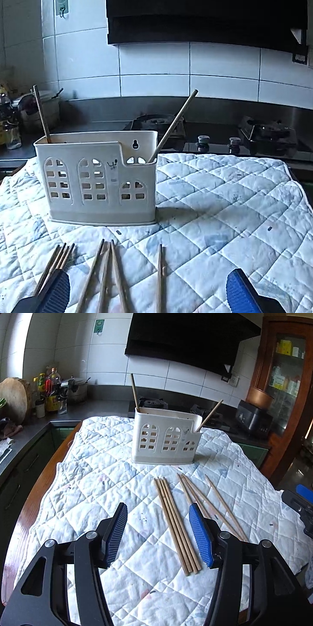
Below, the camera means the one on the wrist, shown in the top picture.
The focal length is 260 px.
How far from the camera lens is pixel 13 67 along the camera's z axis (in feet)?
4.15

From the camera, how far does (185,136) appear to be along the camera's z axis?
100.0cm

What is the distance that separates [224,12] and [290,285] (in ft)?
3.52

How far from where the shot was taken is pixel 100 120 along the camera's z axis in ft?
4.23

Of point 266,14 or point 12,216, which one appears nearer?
point 12,216

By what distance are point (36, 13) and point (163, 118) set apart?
0.89 meters

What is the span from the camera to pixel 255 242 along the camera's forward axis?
0.38 m

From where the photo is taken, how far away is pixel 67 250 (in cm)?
35.6

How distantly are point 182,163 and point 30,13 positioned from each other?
1.18 metres

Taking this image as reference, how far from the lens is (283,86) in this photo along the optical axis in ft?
3.77

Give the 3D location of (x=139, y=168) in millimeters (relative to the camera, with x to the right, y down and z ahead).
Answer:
(-26, 18, 397)

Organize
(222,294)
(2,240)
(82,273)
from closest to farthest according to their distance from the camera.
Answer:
(222,294) → (82,273) → (2,240)

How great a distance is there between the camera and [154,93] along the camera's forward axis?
1.25 m

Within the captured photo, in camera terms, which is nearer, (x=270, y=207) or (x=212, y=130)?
(x=270, y=207)

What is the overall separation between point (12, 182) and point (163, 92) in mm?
845

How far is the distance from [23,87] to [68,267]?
1275 millimetres

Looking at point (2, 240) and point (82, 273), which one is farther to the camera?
point (2, 240)

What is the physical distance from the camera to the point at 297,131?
1170 millimetres

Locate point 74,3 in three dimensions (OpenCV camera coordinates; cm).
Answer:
(-38.9, -78.9, 112.4)

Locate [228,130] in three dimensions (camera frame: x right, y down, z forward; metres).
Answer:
(0.303, -0.116, 1.100)

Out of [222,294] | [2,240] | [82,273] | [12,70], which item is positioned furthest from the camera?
[12,70]

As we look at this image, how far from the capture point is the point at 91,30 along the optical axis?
1170mm

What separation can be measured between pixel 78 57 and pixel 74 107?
263 millimetres
